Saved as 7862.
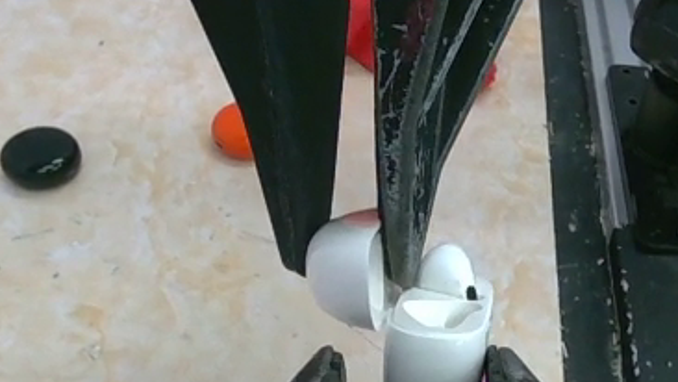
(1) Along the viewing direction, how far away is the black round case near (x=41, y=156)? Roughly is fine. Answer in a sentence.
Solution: It's roughly 465 millimeters from the lens.
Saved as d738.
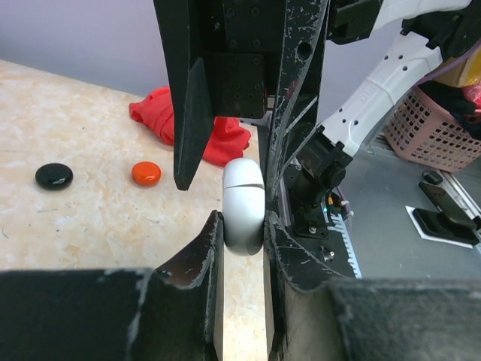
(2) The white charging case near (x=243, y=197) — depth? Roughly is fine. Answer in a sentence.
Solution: It's about 130 millimeters away.
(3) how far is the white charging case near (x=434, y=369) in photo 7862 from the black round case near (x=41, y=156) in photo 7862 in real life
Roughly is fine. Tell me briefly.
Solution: Roughly 422 millimeters.
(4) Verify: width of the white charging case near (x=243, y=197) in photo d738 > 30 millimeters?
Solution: nope
